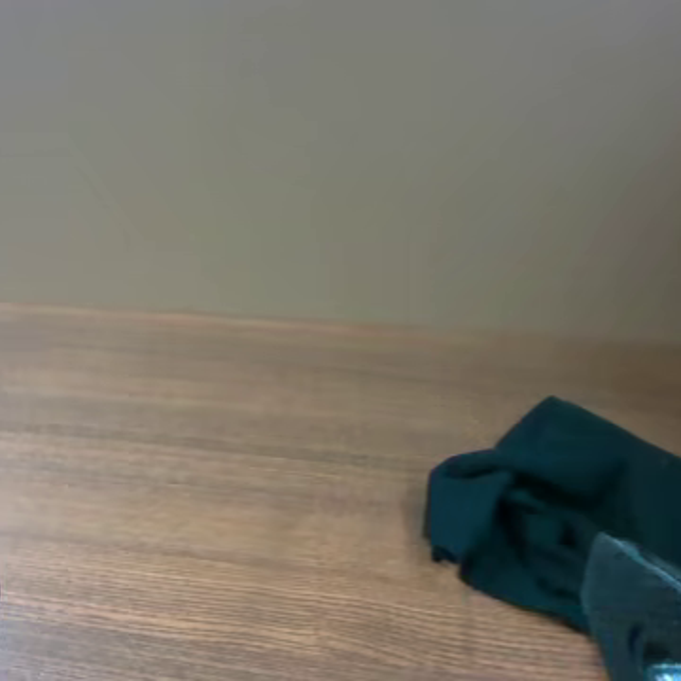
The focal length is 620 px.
Operator: To get my fingers lined up with the dark fabric at (572,481), which way and how far do I move sideways? I need it in metres.
Robot: Right 0.146m
Operator: The dark fabric at (572,481) — depth? I need it in metres.
Robot: 0.338m
